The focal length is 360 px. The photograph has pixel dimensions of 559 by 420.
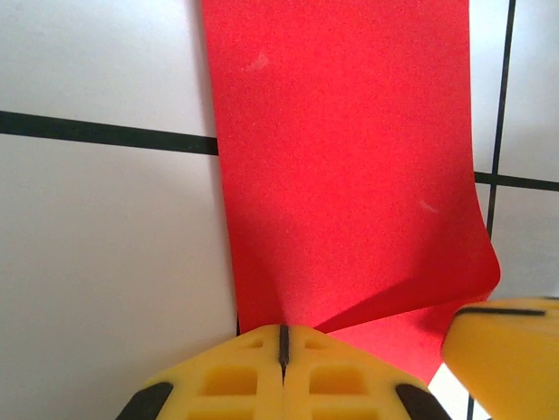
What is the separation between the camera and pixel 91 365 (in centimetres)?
7.4

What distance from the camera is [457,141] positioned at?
123 mm

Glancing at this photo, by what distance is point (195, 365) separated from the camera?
71mm

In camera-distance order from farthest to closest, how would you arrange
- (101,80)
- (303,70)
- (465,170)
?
(465,170) → (303,70) → (101,80)

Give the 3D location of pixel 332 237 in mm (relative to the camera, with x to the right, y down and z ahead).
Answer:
(15, 8, 100)

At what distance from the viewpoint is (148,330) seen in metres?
0.079

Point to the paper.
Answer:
(343, 156)

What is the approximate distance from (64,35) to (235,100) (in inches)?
1.38

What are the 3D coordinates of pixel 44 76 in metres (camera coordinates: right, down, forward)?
(-0.044, -0.025, 0.066)

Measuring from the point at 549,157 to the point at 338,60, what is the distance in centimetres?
11.7

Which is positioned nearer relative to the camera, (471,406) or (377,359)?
(377,359)

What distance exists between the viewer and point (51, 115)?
0.067m

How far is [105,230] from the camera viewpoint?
2.88 inches

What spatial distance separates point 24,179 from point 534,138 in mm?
174

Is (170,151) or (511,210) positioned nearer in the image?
(170,151)

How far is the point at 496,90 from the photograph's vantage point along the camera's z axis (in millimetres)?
132

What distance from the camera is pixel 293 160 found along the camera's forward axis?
92 mm

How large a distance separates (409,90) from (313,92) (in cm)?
3.6
